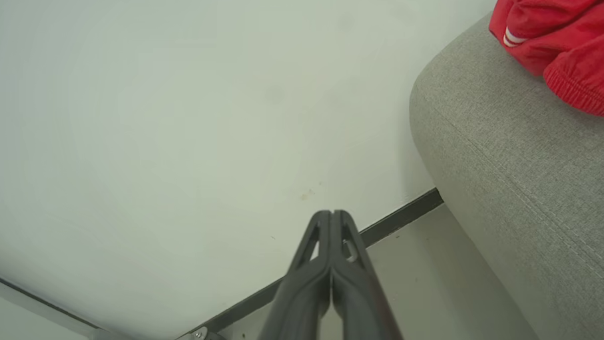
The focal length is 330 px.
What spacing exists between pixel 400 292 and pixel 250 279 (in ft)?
1.248

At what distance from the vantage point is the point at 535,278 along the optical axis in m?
0.222

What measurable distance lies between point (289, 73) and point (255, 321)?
2.061 ft

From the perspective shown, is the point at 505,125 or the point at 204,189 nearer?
the point at 505,125

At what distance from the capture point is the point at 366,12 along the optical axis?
51.9cm

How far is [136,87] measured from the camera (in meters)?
0.569

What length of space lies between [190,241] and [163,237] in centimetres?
5.5

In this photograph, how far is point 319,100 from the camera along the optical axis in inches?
23.19

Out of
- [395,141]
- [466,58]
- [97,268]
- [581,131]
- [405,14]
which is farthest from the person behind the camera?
[97,268]

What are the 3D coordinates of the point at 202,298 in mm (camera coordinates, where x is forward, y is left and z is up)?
(843, 257, -329)

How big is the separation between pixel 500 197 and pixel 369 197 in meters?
0.448

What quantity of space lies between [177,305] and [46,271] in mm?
289

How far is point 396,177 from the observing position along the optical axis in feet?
2.232

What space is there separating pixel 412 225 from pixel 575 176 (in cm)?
55.7

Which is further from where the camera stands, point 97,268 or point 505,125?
point 97,268

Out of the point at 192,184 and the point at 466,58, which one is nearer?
the point at 466,58

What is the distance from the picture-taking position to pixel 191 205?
0.692 m

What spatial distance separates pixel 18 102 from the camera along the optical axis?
1.884 ft

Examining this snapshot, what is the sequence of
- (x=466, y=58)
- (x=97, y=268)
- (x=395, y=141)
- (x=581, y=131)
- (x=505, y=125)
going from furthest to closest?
(x=97, y=268), (x=395, y=141), (x=466, y=58), (x=505, y=125), (x=581, y=131)

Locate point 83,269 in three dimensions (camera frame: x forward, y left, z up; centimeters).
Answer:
(76.5, 48.8, -22.4)

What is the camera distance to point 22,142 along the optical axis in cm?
60.8

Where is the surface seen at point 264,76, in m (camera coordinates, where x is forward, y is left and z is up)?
(0.565, 0.060, 0.149)

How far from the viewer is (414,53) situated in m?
0.550
